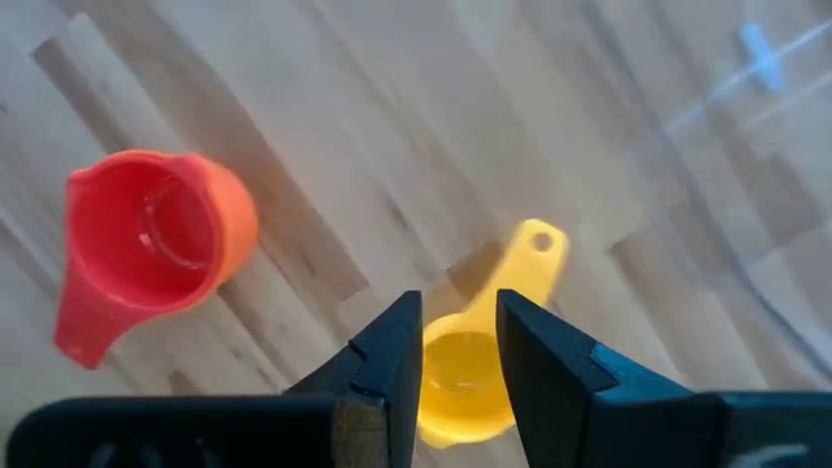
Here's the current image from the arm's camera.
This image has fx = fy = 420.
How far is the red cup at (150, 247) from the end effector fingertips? 22.9 centimeters.
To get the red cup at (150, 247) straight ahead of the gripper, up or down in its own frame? Down.
